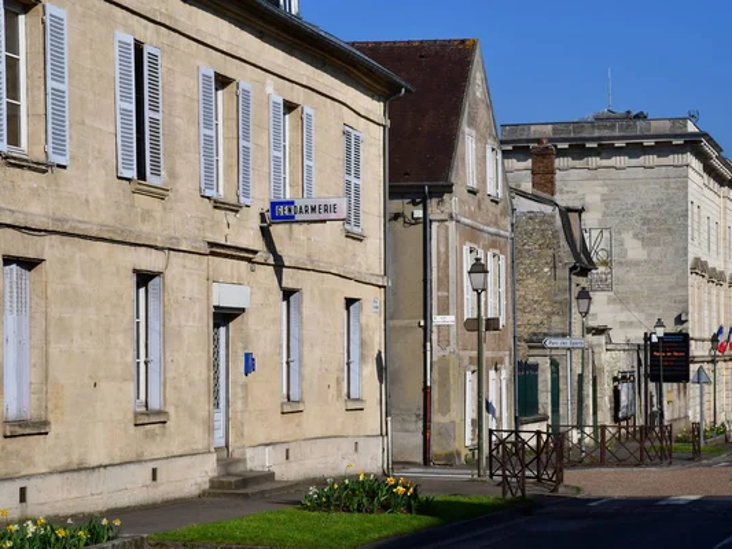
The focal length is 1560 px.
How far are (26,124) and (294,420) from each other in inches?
373

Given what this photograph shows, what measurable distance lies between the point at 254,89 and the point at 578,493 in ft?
29.0

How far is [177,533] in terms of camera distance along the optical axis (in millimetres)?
16077

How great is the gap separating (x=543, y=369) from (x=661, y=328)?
259 inches

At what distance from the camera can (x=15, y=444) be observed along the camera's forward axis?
17.0 meters

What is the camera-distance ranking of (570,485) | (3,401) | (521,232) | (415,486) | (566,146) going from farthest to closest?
(566,146) → (521,232) → (570,485) → (415,486) → (3,401)

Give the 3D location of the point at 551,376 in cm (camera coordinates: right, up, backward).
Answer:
(519, -286, -4368)

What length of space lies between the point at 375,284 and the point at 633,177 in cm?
3216

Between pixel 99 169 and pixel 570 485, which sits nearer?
pixel 99 169

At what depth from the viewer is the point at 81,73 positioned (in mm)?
18620

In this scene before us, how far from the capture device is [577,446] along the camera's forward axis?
136ft

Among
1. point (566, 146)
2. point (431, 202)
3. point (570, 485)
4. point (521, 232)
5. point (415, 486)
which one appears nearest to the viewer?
point (415, 486)

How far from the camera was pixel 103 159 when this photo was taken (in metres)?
19.2

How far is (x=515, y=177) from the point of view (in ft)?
201

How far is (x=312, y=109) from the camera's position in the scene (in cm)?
2662

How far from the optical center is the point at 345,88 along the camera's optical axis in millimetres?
28394

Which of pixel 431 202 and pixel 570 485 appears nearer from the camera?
pixel 570 485

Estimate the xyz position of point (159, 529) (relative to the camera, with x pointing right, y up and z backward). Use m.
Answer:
(-2.22, -2.74, -16.83)

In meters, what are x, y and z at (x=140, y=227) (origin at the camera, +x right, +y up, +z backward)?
(-2.91, 0.61, -20.19)

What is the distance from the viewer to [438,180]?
34.2 meters

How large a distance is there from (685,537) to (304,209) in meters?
8.26

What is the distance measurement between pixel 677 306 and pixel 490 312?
79.4 ft

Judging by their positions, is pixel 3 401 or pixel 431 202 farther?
pixel 431 202
